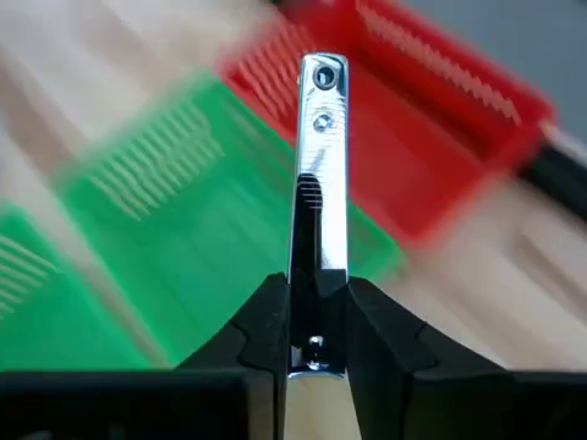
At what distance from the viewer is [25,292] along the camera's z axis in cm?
23.7

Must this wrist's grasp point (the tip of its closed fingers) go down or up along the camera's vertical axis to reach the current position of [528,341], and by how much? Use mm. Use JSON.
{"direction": "down", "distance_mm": 47}

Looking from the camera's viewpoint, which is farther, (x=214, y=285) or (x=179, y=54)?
(x=179, y=54)

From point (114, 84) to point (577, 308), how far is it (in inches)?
13.71

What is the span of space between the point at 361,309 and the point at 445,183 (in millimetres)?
194

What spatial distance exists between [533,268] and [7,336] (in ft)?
1.039

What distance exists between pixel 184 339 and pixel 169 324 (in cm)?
1.3

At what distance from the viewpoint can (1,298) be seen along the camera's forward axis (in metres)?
0.228

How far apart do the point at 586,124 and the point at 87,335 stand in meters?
0.346

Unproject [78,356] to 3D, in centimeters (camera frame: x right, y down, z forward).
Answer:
(-12.7, 8.0, 22.7)

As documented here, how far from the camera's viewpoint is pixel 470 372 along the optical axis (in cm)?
5.8

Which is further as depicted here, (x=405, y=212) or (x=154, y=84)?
(x=154, y=84)

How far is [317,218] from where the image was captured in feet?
0.334

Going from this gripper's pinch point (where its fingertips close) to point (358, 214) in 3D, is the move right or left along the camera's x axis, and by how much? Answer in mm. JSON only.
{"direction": "right", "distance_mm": 25}

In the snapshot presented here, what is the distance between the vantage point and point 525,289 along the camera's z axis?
228 millimetres

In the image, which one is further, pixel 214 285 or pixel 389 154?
pixel 389 154

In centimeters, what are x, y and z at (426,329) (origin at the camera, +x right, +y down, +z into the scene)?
(2.4, 2.0, 7.4)

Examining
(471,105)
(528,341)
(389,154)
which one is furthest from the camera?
(389,154)

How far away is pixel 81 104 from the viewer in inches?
11.93

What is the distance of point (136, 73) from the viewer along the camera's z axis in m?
0.312

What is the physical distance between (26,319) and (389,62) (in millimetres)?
287

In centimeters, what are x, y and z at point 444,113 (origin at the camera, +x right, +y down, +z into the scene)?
(9.8, -7.0, 26.1)

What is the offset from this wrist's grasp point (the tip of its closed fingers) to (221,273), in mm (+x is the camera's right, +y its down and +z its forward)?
(-50, 13, 131)

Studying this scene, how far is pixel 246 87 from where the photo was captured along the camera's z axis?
0.250 metres

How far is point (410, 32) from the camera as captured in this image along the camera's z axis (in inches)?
9.59

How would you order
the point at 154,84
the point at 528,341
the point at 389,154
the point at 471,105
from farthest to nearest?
the point at 154,84 > the point at 389,154 > the point at 471,105 > the point at 528,341

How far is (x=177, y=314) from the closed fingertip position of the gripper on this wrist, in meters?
0.149
